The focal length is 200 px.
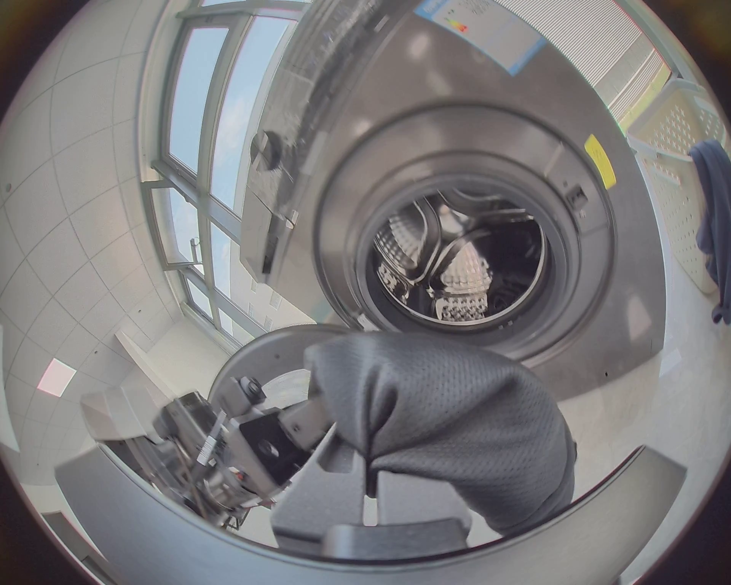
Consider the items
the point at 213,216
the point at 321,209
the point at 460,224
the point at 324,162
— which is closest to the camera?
the point at 324,162

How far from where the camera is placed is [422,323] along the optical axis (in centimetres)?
40.8

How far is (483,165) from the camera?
164 mm

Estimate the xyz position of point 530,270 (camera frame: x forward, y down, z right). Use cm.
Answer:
(33.3, -4.5, 33.6)

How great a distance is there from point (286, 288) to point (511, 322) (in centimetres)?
46.0

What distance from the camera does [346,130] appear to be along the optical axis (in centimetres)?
17.9

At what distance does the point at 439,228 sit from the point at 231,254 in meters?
1.920

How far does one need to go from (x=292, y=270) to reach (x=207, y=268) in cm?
245.5

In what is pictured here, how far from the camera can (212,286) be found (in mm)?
2277

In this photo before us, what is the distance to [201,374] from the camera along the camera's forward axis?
8.466 feet

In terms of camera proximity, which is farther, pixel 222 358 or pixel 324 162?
pixel 222 358

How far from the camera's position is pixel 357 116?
0.166 m

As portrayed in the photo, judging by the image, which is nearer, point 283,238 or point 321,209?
point 321,209

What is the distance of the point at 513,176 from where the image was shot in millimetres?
157

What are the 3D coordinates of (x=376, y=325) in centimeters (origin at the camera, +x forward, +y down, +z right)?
(38.4, 6.4, 2.0)

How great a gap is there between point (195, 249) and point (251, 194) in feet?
7.598

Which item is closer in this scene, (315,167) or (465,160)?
(465,160)

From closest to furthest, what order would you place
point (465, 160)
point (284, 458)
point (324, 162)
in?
1. point (284, 458)
2. point (465, 160)
3. point (324, 162)

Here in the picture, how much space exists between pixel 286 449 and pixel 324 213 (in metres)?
0.274

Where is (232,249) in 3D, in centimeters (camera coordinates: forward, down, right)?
(161.5, -40.0, -124.5)

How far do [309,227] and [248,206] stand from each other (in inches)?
5.23

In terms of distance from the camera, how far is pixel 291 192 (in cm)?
25.0

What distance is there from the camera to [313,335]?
0.345m
